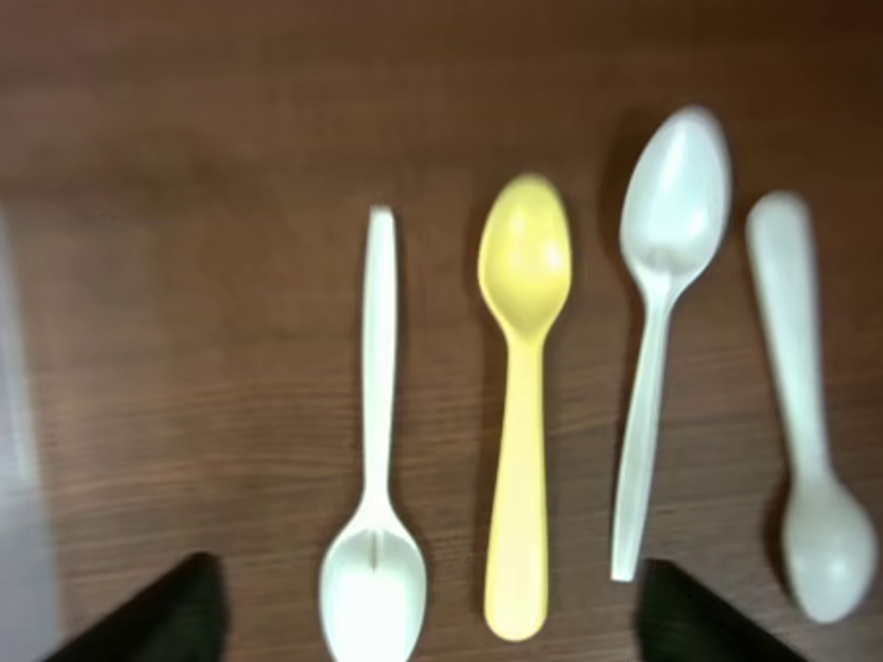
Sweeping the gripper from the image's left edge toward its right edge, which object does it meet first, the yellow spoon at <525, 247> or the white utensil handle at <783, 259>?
The yellow spoon.

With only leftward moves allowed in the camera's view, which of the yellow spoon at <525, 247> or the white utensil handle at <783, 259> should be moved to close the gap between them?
The white utensil handle.

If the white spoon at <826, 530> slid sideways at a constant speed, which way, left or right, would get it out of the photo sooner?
Right.

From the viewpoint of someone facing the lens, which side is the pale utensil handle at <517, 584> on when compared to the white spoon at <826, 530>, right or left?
Right.

